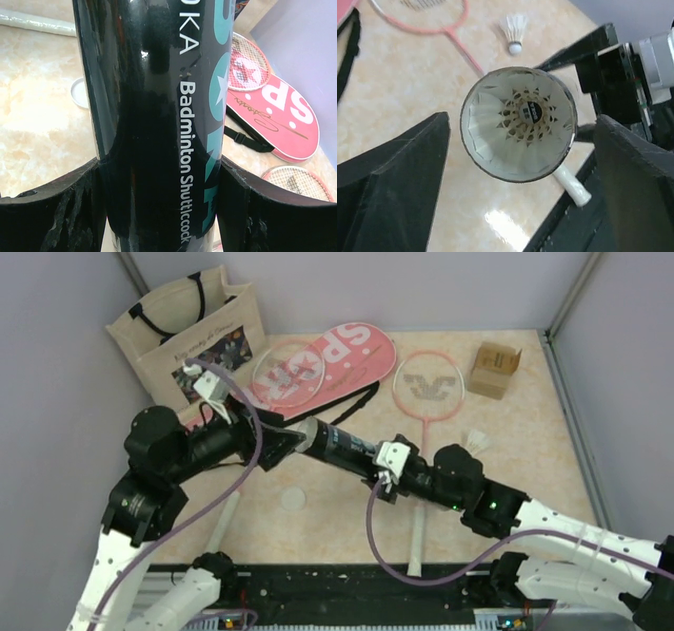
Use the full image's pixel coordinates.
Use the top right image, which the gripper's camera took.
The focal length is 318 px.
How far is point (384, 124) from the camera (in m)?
0.501
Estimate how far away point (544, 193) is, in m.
0.543
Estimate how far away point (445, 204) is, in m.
0.473
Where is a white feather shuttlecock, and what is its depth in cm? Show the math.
Position in the image: (517, 122)
Endpoints: (461, 124), (576, 124)
Size in pixels = 576 − 461 = 115 px
Real size ≈ 6.7 cm
Distance = focal length × real size / size in pixels = 318 × 6.7 / 115 = 18.5 cm
